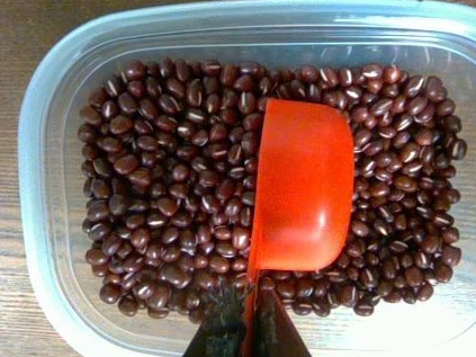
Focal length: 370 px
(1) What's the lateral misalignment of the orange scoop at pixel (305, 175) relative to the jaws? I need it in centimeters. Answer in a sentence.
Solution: It comes to 1.5 centimetres right.
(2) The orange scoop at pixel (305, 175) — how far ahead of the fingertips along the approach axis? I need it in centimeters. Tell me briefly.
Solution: 2.4 centimetres ahead.
